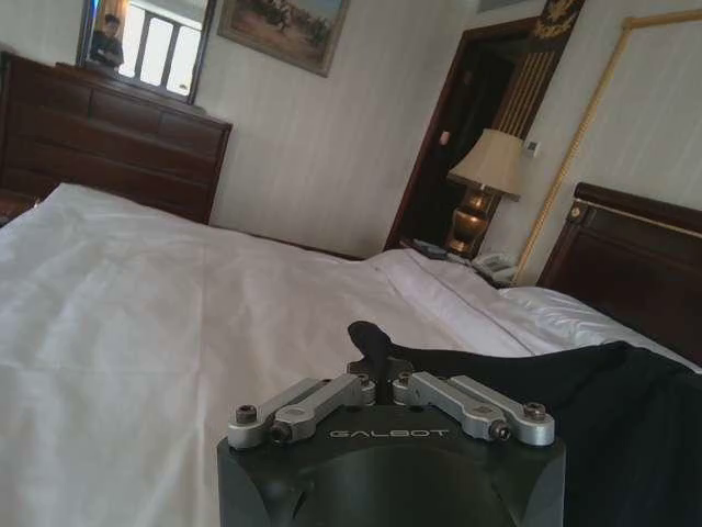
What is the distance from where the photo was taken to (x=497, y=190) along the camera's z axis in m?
2.39

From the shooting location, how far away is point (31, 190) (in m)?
2.42

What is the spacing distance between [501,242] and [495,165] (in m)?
0.48

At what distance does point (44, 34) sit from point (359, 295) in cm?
270.1

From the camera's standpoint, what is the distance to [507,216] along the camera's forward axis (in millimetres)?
2584

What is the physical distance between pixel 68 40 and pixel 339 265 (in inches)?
94.65

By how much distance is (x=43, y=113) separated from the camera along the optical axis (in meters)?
2.30

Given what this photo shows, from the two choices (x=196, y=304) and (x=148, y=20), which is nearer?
(x=196, y=304)

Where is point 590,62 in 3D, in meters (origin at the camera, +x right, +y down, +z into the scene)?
(1.252, -1.097, 2.256)

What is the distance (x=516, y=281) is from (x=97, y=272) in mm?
2101

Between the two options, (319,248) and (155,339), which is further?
(319,248)

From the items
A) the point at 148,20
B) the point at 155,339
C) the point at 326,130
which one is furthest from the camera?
the point at 326,130

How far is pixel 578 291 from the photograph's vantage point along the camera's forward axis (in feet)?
6.67

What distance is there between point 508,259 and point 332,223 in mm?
1587

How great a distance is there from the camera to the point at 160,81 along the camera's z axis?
282.0 centimetres

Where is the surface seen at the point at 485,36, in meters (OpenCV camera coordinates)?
(0.949, -1.675, 3.075)

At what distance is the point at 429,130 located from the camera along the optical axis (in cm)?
351.8

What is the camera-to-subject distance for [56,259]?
0.83 m

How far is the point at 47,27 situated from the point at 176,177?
1.13 metres

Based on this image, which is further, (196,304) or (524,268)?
(524,268)

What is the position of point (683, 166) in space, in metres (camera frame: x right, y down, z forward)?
(1.354, -0.426, 1.754)

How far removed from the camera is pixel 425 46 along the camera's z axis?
3.35m

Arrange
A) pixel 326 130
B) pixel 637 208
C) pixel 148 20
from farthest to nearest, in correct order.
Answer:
pixel 326 130, pixel 148 20, pixel 637 208
